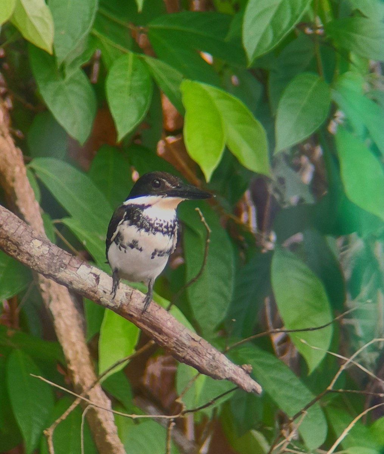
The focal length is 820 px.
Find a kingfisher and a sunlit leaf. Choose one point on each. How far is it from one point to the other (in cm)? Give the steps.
Kingfisher: pixel (146, 229), depth ≈ 74.1 cm
Sunlit leaf: pixel (301, 305), depth ≈ 79.3 cm
Offset across the image ≈ 16.5 cm
Depth offset = 79.3 − 74.1 = 5.2 cm
Distance = √(offset across the image² + depth offset²) = √(16.5² + 5.2²) = 17.3 cm
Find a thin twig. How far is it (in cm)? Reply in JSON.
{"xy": [290, 330], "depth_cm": 70.0}
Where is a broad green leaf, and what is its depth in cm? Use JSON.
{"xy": [215, 267], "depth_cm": 84.5}
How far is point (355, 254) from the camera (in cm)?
83.7
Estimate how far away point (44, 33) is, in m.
0.716
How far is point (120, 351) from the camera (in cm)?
74.2
